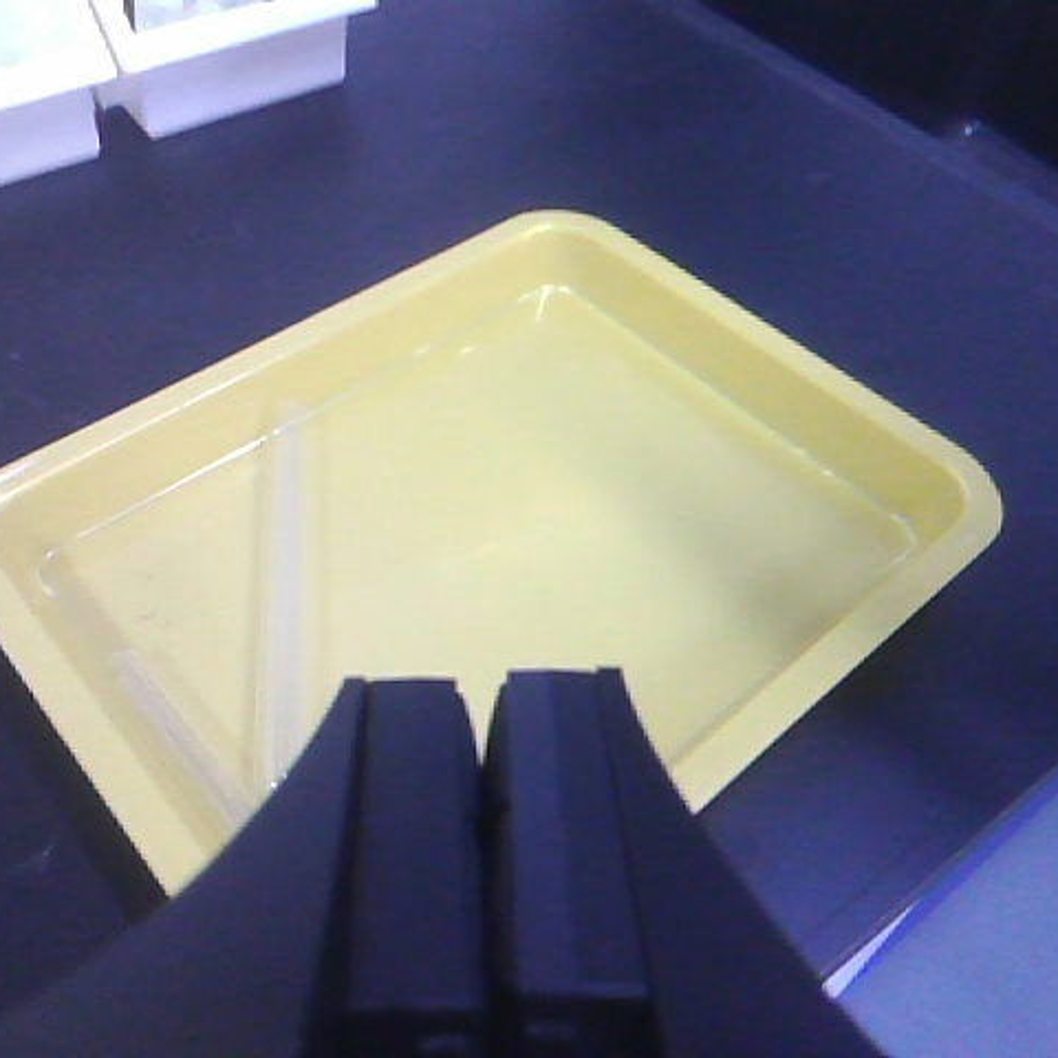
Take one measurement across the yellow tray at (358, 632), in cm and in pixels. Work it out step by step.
Real size ≈ 32.8 cm
Edges: (83, 768), (860, 385)
Size in pixels = √((860 - 83)² + (768 - 385)²) = 866 px
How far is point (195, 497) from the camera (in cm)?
43.7
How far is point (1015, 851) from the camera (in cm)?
36.1
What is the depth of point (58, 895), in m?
0.331
